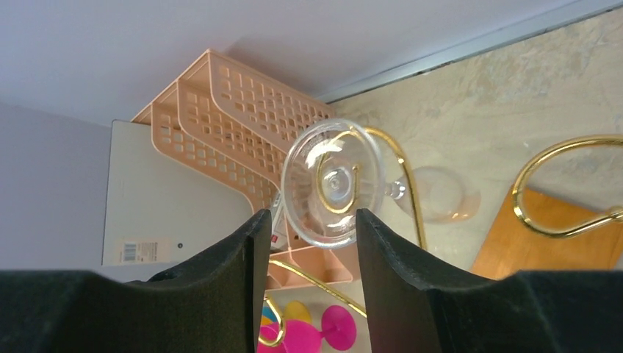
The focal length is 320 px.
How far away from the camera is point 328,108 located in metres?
0.61

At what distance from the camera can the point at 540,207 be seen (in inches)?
14.95

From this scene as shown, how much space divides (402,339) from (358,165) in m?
0.10

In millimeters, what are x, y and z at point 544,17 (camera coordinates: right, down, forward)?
(300, -218, 418)

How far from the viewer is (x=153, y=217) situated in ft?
1.71

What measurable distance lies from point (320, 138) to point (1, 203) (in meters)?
0.78

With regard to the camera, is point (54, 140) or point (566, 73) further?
point (54, 140)

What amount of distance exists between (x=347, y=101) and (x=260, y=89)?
7.69 inches

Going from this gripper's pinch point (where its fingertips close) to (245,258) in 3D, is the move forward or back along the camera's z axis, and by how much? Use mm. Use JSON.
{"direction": "back", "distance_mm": 55}

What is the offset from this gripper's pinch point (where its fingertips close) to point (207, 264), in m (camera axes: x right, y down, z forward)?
(-0.027, 0.006, -0.067)

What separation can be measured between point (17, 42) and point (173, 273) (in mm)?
560

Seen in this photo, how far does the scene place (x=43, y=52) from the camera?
17.92 inches

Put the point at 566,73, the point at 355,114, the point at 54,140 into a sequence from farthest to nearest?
the point at 54,140 → the point at 355,114 → the point at 566,73

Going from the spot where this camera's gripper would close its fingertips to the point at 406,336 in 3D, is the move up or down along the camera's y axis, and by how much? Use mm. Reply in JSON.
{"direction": "down", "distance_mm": 18}

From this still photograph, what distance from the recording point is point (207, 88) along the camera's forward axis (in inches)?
18.78

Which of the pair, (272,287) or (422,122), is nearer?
(422,122)

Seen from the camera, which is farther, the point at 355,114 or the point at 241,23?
the point at 355,114

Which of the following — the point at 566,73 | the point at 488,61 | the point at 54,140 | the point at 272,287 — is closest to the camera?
the point at 566,73

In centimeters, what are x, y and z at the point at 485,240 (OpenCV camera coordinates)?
(21.8, 7.6, 41.3)

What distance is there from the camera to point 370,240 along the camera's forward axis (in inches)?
4.42

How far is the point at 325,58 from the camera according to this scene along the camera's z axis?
50.7cm

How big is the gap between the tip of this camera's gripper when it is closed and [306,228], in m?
0.03

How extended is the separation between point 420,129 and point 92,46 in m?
0.50

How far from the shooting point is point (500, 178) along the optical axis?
1.398ft

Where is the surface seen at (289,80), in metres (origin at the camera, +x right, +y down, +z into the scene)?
(-0.051, -0.182, 0.574)

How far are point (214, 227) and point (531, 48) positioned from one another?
562 mm

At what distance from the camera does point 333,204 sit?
0.17m
